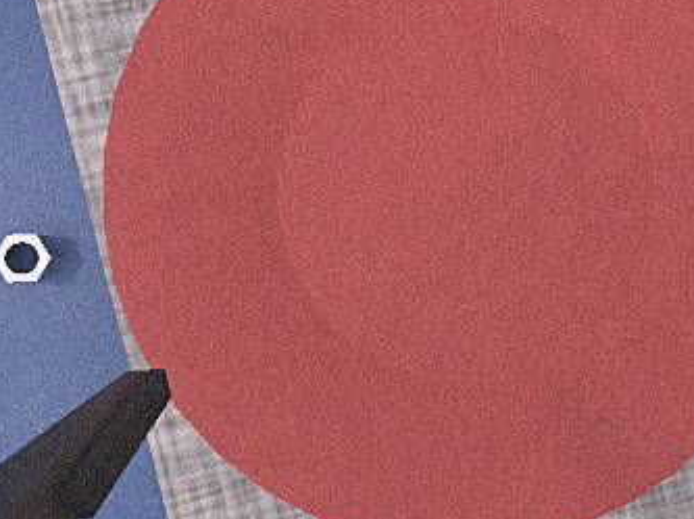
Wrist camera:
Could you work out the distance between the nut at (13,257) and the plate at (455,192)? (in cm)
12.5 cm
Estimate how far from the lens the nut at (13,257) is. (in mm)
189 mm
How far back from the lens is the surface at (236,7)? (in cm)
17.0 cm
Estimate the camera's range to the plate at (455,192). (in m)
0.174 m
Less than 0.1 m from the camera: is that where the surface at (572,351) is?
nope
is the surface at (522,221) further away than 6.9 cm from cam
yep
